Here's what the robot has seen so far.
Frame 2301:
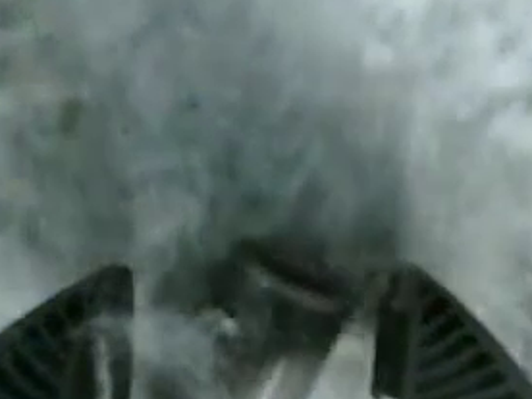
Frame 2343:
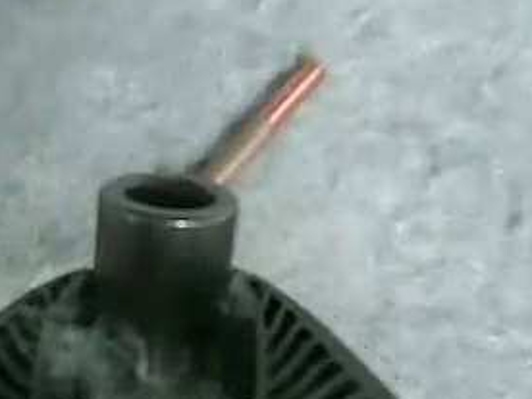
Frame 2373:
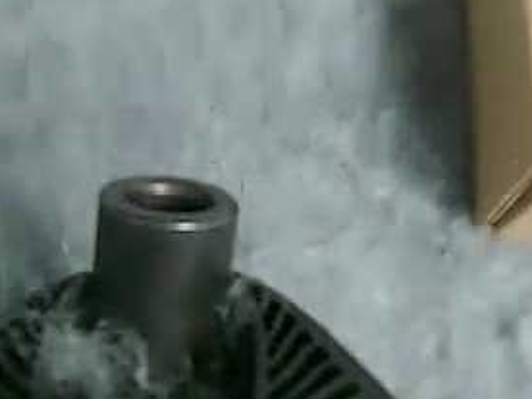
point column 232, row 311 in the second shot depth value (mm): 118
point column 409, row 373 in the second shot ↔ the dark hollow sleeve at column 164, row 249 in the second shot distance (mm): 197
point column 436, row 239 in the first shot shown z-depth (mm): 126
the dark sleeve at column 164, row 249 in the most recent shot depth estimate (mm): 109
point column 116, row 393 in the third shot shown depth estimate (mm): 112
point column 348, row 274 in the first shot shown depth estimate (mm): 127
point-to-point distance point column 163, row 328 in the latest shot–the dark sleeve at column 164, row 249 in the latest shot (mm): 10
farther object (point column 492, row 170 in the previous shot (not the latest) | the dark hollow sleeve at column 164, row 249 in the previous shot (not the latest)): point column 492, row 170 in the previous shot (not the latest)
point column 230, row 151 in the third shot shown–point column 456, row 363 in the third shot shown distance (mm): 65
